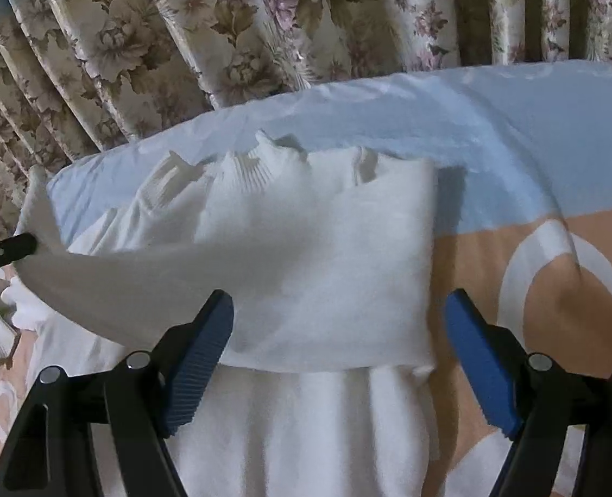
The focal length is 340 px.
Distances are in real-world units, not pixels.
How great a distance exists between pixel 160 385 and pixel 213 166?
30.8 centimetres

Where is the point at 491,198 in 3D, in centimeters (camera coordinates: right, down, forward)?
(13.2, -3.3, 21.1)

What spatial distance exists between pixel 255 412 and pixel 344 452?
5.6 centimetres

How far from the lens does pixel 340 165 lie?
0.264 metres

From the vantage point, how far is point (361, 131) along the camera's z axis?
303mm

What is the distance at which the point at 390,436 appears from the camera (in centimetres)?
14.2

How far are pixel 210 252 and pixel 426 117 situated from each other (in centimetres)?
22.7

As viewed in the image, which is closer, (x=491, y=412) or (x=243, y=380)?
(x=491, y=412)

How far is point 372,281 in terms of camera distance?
20.0 centimetres

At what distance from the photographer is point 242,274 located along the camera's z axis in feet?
0.776

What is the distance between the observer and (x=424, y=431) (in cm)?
13.8

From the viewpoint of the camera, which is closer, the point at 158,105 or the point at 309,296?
the point at 309,296

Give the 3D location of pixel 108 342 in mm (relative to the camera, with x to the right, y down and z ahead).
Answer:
(-171, 85, 246)

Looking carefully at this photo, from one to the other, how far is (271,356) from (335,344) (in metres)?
0.038

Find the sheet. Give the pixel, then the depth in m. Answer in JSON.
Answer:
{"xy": [579, 143], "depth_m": 0.203}

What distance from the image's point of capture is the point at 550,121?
0.742ft

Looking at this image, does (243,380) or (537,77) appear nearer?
(243,380)

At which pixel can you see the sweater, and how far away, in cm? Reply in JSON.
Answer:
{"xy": [323, 252], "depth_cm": 22.6}

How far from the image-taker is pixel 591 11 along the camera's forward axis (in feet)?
0.933
